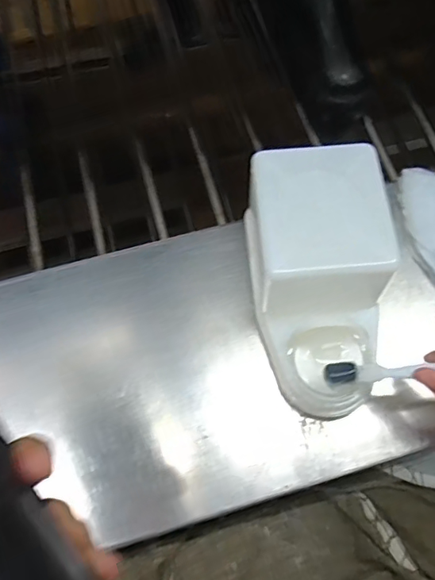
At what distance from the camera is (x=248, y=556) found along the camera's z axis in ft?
1.538

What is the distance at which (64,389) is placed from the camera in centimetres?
46.4

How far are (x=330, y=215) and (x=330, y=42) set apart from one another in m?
0.280

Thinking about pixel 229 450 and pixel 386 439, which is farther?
pixel 229 450

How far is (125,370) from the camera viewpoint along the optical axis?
1.603 feet

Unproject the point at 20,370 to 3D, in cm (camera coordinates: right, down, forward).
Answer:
(-17.0, 6.9, 44.4)

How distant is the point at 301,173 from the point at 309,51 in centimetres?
25.2

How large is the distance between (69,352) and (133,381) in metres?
0.067

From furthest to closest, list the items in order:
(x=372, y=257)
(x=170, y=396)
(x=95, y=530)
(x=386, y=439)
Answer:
(x=170, y=396)
(x=95, y=530)
(x=386, y=439)
(x=372, y=257)

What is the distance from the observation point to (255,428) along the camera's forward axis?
492 millimetres

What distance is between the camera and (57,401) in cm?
46.0

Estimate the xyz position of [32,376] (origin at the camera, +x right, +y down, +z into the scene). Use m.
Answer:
(-0.161, 0.075, 0.450)

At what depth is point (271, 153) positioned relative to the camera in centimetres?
38.1

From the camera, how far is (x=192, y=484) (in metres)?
0.486

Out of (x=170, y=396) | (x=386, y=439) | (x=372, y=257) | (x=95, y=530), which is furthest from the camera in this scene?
(x=170, y=396)

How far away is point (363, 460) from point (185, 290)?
22.2 cm

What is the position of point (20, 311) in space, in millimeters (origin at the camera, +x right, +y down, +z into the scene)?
(-171, 18, 443)

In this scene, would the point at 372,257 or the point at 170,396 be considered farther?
the point at 170,396

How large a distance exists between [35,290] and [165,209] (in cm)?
39.3

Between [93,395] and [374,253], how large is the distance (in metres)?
0.289

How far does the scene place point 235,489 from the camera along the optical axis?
484mm

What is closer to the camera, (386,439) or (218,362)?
(386,439)

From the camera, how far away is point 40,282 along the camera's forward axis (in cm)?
45.2
